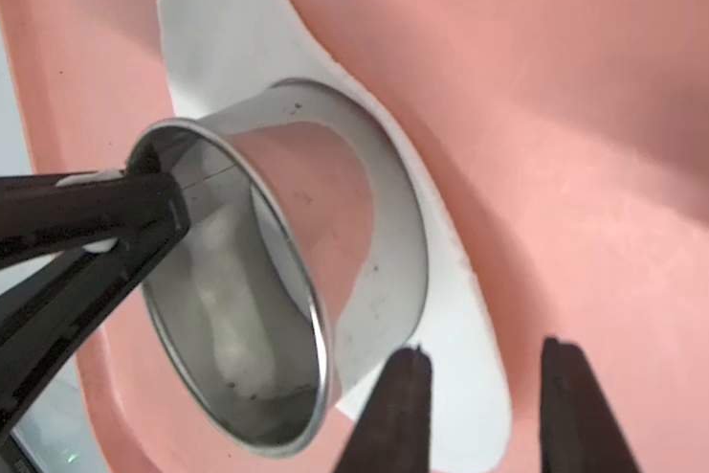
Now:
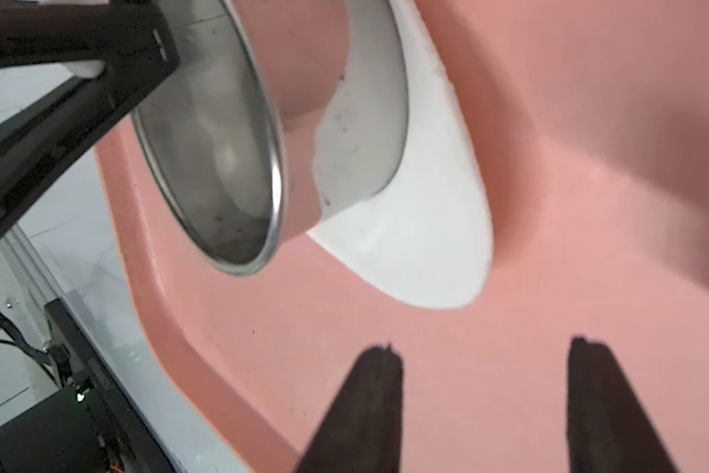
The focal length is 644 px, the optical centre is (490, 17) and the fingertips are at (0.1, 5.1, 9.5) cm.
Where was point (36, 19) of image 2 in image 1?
[57, 205]
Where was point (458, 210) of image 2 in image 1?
[480, 387]
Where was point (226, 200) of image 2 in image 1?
[233, 363]
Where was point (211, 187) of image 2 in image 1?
[218, 348]
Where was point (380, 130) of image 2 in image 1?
[404, 308]
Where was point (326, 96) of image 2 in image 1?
[353, 281]
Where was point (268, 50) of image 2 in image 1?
[314, 253]
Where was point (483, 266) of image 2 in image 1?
[503, 437]
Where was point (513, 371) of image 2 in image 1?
out of view
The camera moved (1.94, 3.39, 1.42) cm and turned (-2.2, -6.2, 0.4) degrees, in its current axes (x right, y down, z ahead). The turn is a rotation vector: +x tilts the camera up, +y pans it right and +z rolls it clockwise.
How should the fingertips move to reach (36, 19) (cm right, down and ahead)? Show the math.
Same point in image 1: (57, 205)
Lens distortion: small, but non-square pixels can throw off triangulation
Estimated depth ~ 12.9 cm
Right of the camera = (x - centre x) * depth / focal length = (36 - 490) * 12.9 / 644 = -9.1 cm
Down from the camera = (y - centre y) * depth / focal length = (19 - 17) * 12.9 / 644 = 0.0 cm
Offset = (right, down, depth) - fingertips = (-9.1, 0.0, 12.9) - (0.1, 5.1, 9.5) = (-9.2, -5.1, 3.4) cm
Between the fingers? no
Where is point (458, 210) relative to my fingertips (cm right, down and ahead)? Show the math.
Same point in image 1: (480, 387)
Lens distortion: small, but non-square pixels can throw off triangulation
Estimated depth ~ 13.4 cm
Right of the camera ~ -0.7 cm
Down from the camera ~ 3.7 cm
Offset = (right, down, depth) - fingertips = (-0.7, 3.7, 13.4) - (0.1, 5.1, 9.5) = (-0.8, -1.4, 3.9) cm
Between the fingers? no
